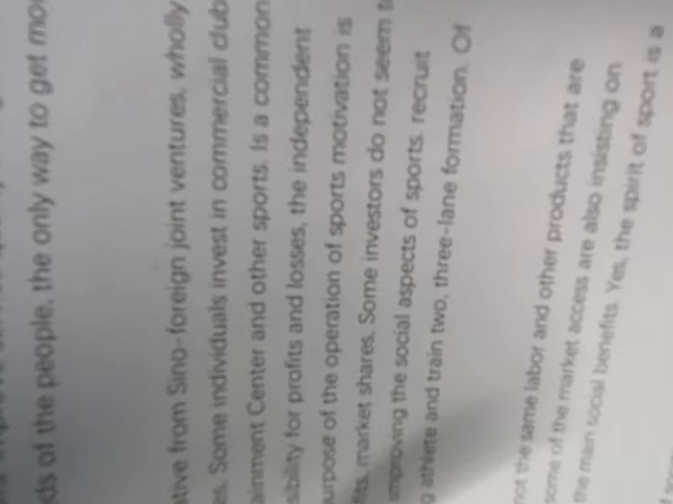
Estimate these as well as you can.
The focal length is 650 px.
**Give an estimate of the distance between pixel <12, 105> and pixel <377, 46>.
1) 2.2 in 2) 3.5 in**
1

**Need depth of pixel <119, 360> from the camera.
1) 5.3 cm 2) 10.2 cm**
2

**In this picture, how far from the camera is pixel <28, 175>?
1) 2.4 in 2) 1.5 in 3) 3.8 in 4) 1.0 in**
3

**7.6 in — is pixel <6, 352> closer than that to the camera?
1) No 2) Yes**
2

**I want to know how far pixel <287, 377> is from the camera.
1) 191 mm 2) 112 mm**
2

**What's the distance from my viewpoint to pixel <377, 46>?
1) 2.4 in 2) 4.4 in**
2

